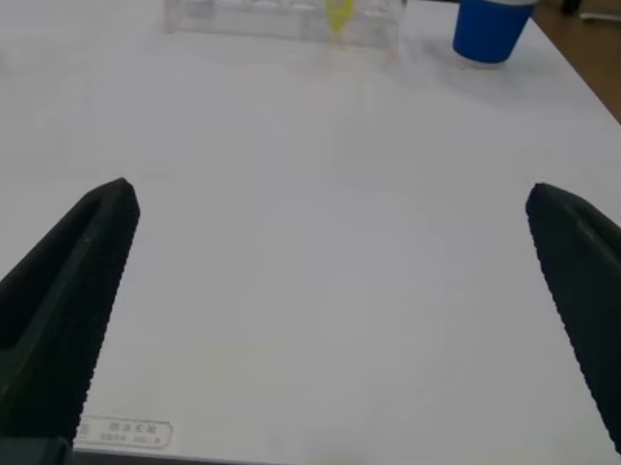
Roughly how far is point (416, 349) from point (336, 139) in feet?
0.625

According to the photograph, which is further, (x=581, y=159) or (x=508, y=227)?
(x=581, y=159)

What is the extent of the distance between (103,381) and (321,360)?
0.103 meters

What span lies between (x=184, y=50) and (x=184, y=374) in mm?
353

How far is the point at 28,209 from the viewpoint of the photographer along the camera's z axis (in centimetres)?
30.7

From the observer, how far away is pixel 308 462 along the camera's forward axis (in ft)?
0.704

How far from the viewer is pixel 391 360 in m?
0.255

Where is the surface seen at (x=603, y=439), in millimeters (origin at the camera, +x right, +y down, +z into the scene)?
(134, 95, 236)

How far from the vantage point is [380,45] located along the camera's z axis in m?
0.527

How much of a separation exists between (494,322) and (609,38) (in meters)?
2.884

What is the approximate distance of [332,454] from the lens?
218mm

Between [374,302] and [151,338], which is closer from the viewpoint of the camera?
[151,338]

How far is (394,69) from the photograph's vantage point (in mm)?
492

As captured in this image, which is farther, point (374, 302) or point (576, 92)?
point (576, 92)

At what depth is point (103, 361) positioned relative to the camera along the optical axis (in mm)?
239

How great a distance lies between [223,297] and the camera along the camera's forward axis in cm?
27.2

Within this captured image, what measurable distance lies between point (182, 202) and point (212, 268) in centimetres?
6.1

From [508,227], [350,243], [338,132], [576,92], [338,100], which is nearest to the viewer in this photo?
[350,243]

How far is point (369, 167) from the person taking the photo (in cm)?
37.1

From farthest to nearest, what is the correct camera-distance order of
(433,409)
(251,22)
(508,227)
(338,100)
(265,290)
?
(251,22) → (338,100) → (508,227) → (265,290) → (433,409)

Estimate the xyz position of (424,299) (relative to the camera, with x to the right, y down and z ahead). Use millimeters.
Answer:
(63, 37, 284)

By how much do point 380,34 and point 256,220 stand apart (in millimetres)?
305

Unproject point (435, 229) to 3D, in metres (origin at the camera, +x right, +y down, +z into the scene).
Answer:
(0.080, -0.002, 0.327)
